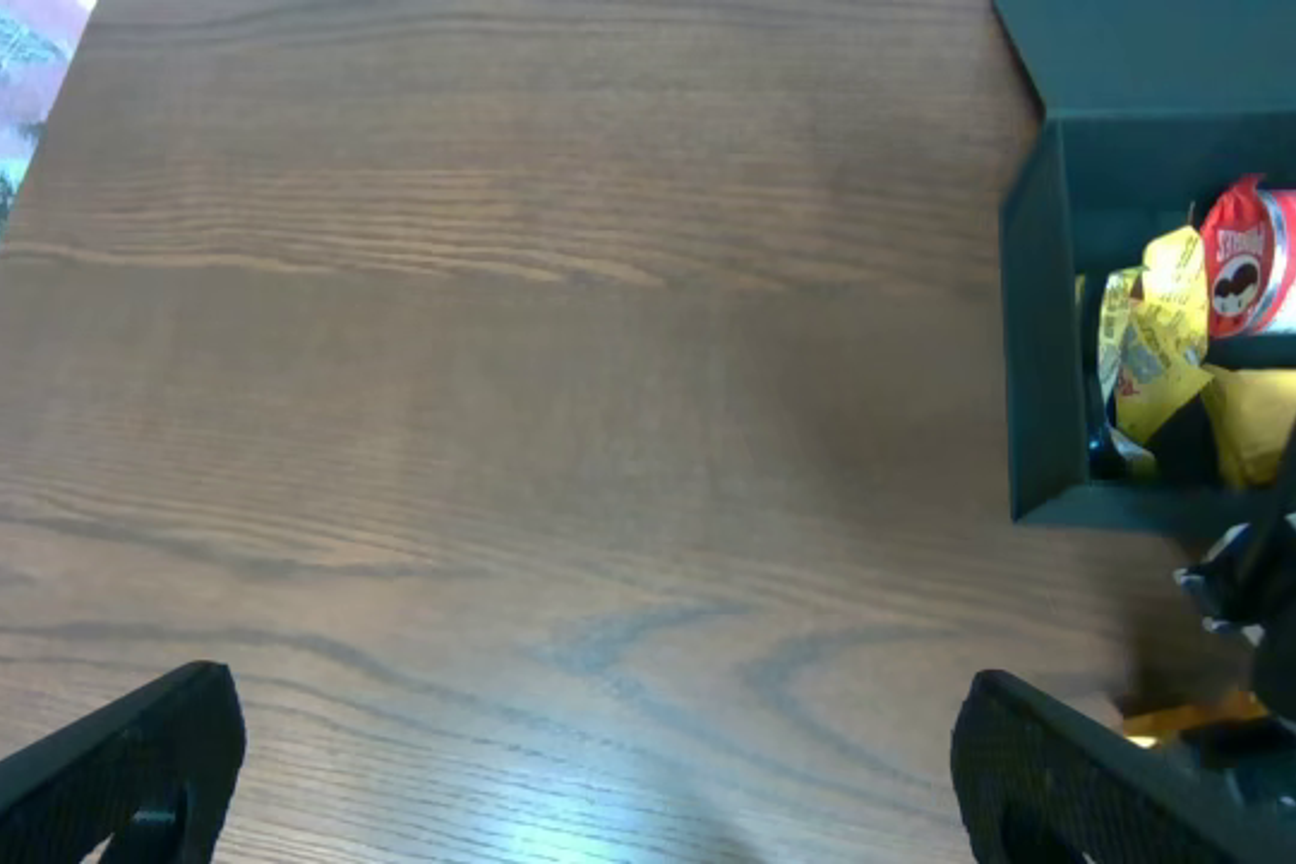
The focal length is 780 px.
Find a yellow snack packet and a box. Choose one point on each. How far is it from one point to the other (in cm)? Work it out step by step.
Yellow snack packet: pixel (1165, 380), depth ≈ 36.0 cm
Box: pixel (1196, 87), depth ≈ 37.7 cm
Gap in the image plane ≈ 14.7 cm
Depth gap = 37.7 − 36.0 = 1.7 cm
Straight-line distance = √(gap in the image plane² + depth gap²) = √(14.7² + 1.7²) = 14.8 cm
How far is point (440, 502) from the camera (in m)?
0.449
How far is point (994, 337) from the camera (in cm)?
41.7
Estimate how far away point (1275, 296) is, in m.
0.342
